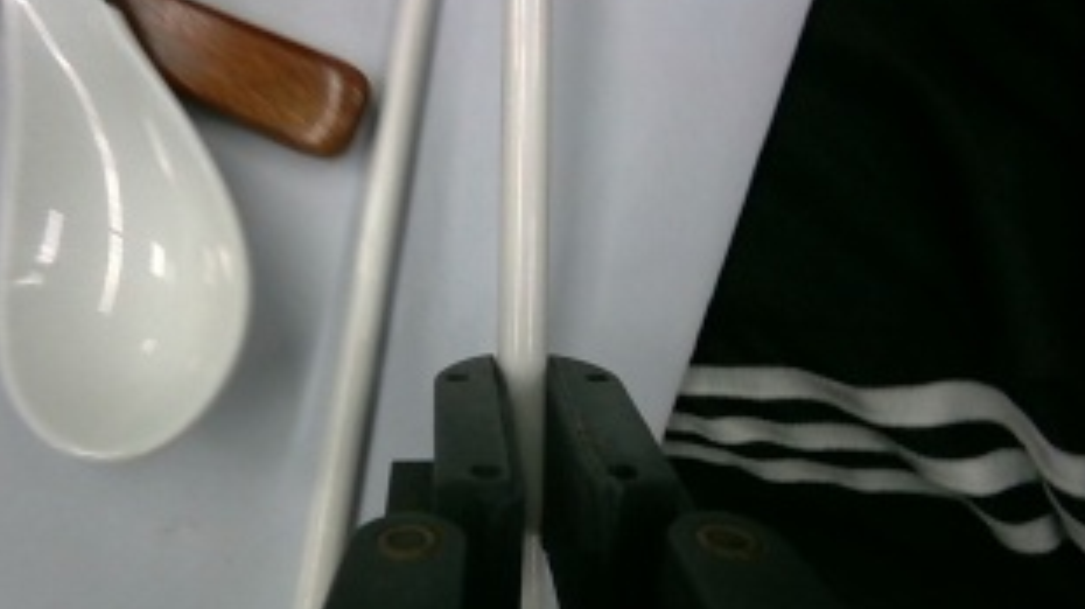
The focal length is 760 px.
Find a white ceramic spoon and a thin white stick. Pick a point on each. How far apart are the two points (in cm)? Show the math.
White ceramic spoon: at (120, 267), depth ~ 11.6 cm
Thin white stick: at (379, 236), depth ~ 12.8 cm
Offset in the image plane ~ 3.9 cm
Depth offset = 12.8 - 11.6 = 1.2 cm
Total distance = sqrt(offset in the image plane**2 + depth offset**2) = sqrt(3.9**2 + 1.2**2) = 4.1 cm
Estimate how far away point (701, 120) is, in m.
0.126
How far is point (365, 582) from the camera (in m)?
0.064
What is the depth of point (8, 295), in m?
0.118
